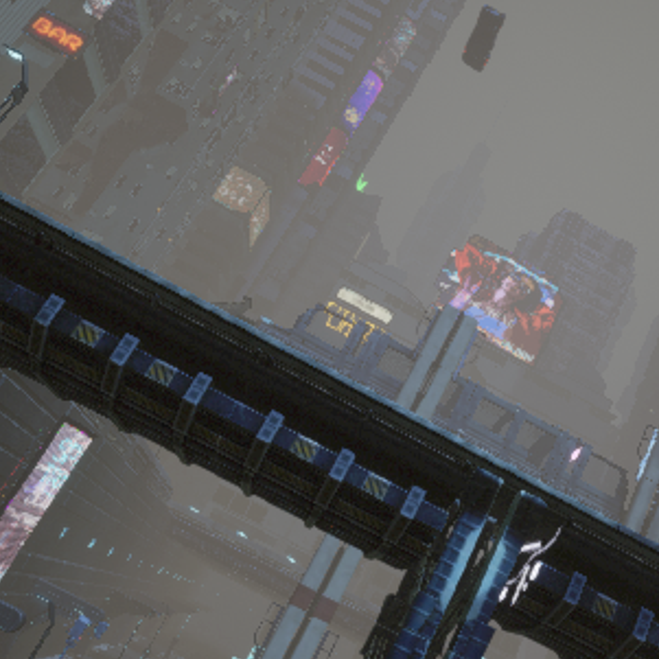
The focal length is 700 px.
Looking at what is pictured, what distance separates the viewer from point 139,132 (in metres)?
67.8

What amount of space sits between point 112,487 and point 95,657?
20.0 metres

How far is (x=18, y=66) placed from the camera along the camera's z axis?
47.9m

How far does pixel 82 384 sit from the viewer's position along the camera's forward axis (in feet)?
40.5

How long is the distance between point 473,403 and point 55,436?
21.3 meters

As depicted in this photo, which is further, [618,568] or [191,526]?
[191,526]

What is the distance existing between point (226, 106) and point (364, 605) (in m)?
51.0

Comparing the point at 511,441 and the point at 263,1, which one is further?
the point at 263,1

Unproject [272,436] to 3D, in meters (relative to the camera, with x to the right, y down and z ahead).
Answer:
(-0.91, 1.83, 11.49)

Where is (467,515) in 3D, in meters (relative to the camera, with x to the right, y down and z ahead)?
(2.35, 3.20, 11.39)

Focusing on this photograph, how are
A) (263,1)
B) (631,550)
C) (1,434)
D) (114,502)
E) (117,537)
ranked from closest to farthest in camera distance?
(631,550) → (1,434) → (114,502) → (117,537) → (263,1)

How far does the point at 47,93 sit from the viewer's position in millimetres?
48597

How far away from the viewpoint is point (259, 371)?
38.6 ft

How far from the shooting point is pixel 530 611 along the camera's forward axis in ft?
37.3

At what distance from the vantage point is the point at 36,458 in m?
25.9

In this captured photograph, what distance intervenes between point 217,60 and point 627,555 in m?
64.2

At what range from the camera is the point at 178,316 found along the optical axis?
12.1 meters

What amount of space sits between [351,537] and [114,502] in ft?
102

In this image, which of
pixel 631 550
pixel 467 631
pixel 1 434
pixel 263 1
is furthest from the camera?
pixel 263 1

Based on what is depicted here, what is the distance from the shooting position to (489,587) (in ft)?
35.9

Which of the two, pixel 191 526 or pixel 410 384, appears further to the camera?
pixel 191 526

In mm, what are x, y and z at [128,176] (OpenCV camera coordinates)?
(-17197, -12593, 65816)

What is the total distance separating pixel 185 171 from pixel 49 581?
41.5m
